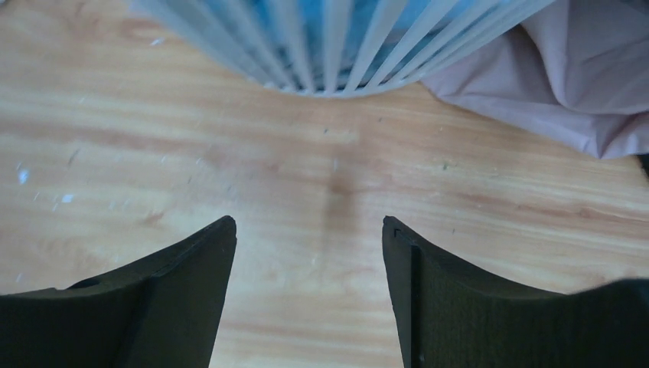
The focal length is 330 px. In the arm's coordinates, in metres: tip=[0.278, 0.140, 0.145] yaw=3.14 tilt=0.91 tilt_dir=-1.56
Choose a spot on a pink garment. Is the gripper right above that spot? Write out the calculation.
Pink garment: pixel (555, 80)
Where the gripper would land: (316, 211)
Error right in the image ~ 0.154 m
Error up in the image ~ 0.087 m
Image right, in the arm's axes = (cos(yaw), sin(yaw)) = (cos(3.14), sin(3.14)) = (-1.000, 0.002)
Image up, in the arm's axes = (-sin(yaw), cos(yaw)) = (-0.002, -1.000)
Move = error right * image right + error up * image up = 0.154 * (-1.000, 0.002) + 0.087 * (-0.002, -1.000) = (-0.154, -0.087) m
Goal = tip + move = (0.278, 0.140) + (-0.154, -0.087) = (0.124, 0.053) m
Distance to move = sqrt((-0.154)**2 + (-0.087)**2) = 0.177 m
Lined up (within 0.02 m)? 0.177 >= 0.02, so no
